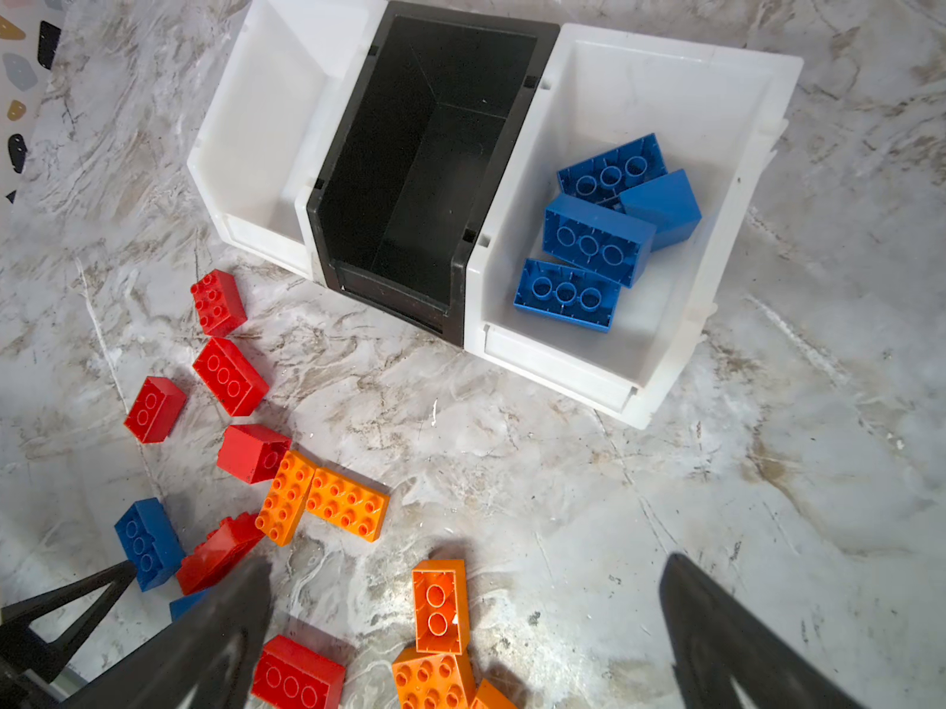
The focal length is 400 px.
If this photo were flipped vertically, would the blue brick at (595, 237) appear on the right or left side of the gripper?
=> right
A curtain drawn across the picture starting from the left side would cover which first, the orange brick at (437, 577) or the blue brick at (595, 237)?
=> the orange brick
